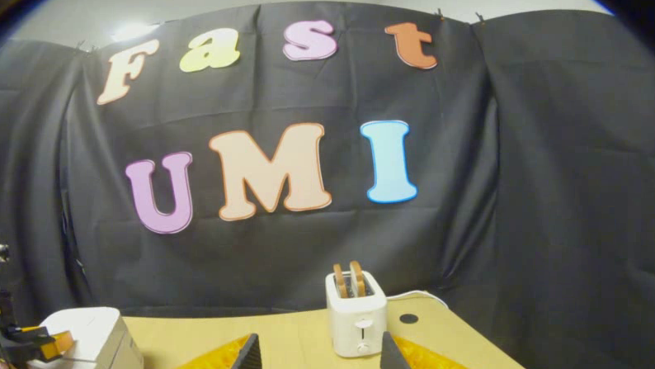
Q1. depth check: the point at 104,172 beyond the point at 183,350?
[A] Yes [B] No
A1. A

Q2. how far is the point at 170,267 from the point at 408,189 in real life
[A] 269.6 cm [B] 49.3 cm [C] 86.9 cm [D] 153.0 cm
A2. C

Q3. what depth is the point at 170,267 at
[A] 74.7 cm [B] 154.5 cm
A3. A

Q4. What distance separates the point at 443,68 from the point at 273,210?
[A] 56.8 cm [B] 93.6 cm
A4. B

